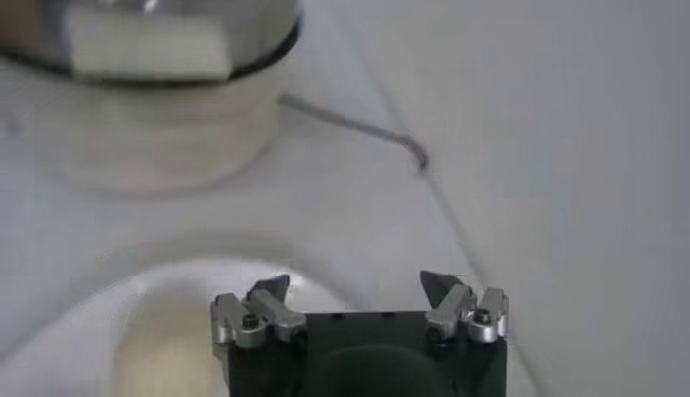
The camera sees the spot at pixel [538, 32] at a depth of thirty-five centimetres.
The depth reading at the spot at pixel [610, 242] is thirty-two centimetres.
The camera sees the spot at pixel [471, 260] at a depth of forty-four centimetres.
